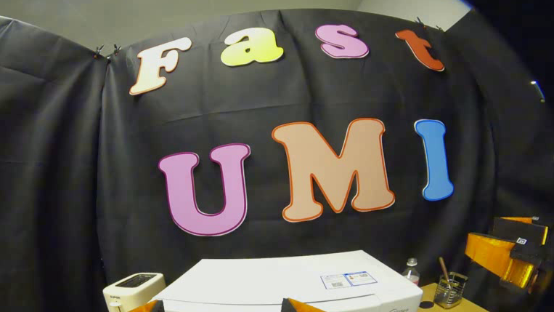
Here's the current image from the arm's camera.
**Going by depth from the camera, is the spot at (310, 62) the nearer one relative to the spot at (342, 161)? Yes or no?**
No

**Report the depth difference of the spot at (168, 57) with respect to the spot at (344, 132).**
By about 18.1 cm.

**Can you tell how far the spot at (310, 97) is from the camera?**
That's 70.6 cm.

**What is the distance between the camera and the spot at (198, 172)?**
Estimated at 67.8 cm.

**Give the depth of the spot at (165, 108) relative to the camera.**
Somewhere near 75.5 cm.

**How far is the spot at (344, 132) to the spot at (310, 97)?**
Estimated: 15.7 cm.

